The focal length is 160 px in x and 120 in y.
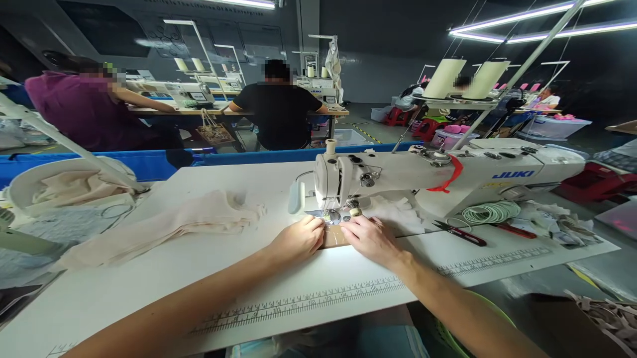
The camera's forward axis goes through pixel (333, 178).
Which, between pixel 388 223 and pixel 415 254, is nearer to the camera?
pixel 415 254

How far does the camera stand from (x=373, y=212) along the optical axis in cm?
39.8

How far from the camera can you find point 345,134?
2350 mm

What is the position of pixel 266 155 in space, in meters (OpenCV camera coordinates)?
(-0.287, -0.133, 0.671)

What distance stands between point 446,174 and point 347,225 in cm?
21.9

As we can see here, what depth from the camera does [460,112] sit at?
2666 mm

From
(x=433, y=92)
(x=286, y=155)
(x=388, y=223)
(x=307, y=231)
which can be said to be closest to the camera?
(x=307, y=231)

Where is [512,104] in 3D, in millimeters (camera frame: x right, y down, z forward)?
(1991, -1110, 1742)

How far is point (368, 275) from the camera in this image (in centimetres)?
27.6

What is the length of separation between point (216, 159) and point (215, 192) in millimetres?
348

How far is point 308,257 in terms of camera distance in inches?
11.10

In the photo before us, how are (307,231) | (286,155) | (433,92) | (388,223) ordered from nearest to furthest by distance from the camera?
(307,231) → (388,223) → (433,92) → (286,155)

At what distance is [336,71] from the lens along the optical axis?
149.1 cm

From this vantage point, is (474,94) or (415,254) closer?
(415,254)

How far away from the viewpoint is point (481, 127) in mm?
2631

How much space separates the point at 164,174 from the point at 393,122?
13.874 ft

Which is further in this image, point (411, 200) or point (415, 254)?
point (411, 200)

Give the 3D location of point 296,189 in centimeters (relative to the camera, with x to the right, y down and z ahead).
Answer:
(-6.2, 2.3, 26.1)

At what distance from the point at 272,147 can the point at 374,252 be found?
3.957 feet

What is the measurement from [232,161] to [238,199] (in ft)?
1.096

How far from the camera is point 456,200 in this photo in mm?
363

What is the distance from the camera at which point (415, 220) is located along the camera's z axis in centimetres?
38.7

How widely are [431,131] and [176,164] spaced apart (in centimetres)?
333.2
